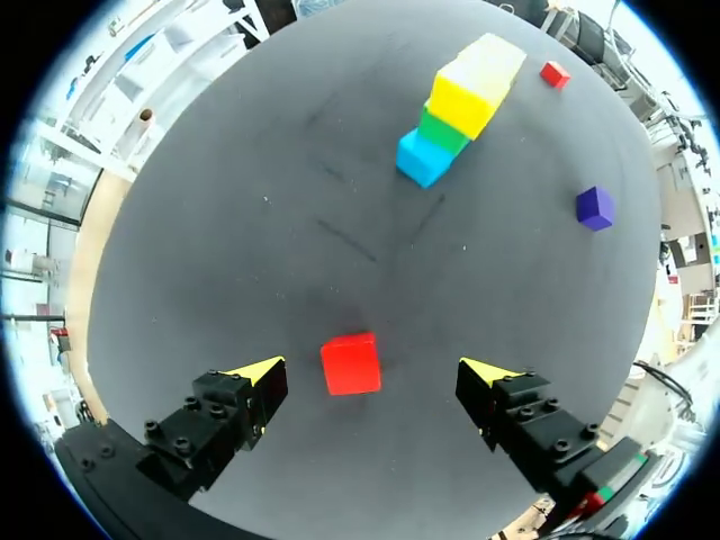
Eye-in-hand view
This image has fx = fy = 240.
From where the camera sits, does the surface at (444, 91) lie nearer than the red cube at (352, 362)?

yes

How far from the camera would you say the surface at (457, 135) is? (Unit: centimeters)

approximately 11.1 cm

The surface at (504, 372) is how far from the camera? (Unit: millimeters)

approximately 83 mm

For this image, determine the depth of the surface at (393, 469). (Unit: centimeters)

approximately 14.2 cm

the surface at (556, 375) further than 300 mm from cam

no

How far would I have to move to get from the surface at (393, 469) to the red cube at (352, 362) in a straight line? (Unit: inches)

approximately 4.5 in

